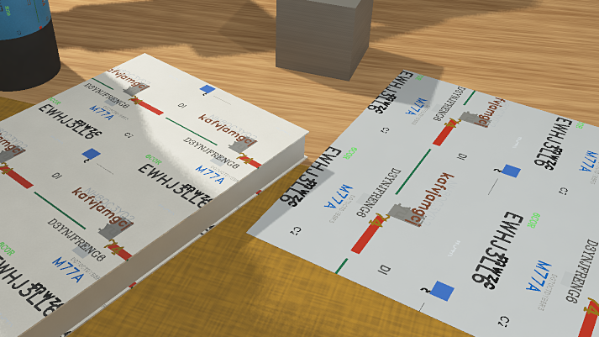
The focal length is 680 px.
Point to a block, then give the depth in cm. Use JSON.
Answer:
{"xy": [323, 22], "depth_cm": 47.6}

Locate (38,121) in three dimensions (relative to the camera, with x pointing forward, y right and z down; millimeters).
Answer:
(409, -159, -29)

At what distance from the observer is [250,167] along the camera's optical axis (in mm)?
380

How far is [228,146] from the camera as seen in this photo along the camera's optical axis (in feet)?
1.296

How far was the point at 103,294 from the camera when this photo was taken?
0.321 meters

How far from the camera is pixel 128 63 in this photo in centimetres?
46.8

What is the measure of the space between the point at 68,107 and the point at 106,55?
4.20 inches

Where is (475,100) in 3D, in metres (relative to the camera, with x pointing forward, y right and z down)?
(0.481, 0.122, -0.048)

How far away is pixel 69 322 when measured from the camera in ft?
1.014

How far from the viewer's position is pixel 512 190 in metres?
0.404

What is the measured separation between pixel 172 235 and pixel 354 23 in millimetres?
211

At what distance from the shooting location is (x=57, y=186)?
362 mm

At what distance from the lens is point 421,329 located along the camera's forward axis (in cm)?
32.1

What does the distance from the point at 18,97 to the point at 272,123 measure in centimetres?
18.7
